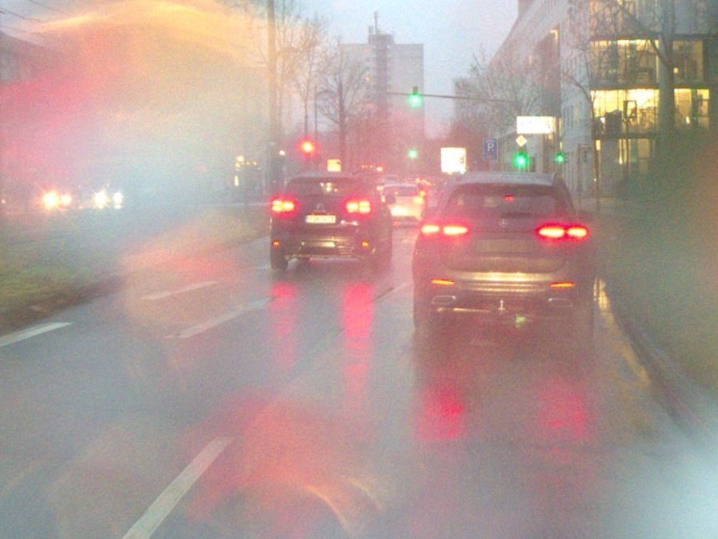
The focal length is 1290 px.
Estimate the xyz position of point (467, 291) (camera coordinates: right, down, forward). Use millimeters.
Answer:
(1029, 203, 12267)

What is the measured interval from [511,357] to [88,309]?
5697mm

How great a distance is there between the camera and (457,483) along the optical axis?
12114 millimetres

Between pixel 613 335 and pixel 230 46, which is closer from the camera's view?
pixel 613 335

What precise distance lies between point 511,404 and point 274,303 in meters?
9.71

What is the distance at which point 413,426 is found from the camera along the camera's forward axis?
40.0ft

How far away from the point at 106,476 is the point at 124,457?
1.43 ft

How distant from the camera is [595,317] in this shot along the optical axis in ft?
39.8

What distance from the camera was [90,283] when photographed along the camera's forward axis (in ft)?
57.6

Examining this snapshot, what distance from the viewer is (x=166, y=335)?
42.4 ft

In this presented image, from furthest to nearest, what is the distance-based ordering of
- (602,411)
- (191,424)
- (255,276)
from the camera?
(255,276)
(602,411)
(191,424)

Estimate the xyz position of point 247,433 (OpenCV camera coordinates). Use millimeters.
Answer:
(-680, 959, 8112)

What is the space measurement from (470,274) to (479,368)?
2.79ft

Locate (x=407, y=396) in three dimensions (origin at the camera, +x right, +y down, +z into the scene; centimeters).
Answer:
(47, 114, 1226)

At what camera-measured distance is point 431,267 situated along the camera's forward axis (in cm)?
1234

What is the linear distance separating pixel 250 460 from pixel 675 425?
6.02 meters

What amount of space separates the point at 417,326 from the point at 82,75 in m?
61.0

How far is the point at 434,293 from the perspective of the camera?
40.4 ft

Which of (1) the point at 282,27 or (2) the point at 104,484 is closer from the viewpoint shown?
(2) the point at 104,484

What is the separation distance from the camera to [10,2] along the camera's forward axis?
17611 mm

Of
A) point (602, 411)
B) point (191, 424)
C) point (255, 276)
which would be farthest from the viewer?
point (255, 276)

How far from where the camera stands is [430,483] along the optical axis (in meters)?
12.1

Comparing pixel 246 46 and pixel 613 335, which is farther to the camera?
pixel 246 46
